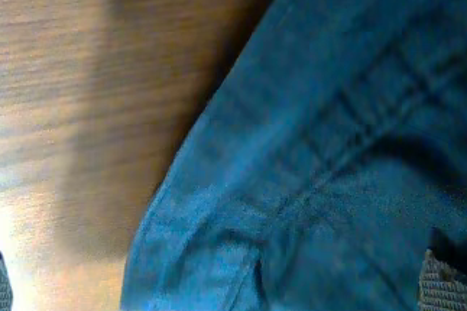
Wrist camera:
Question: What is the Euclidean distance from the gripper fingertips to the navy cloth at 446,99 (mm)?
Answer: It's 86 millimetres.

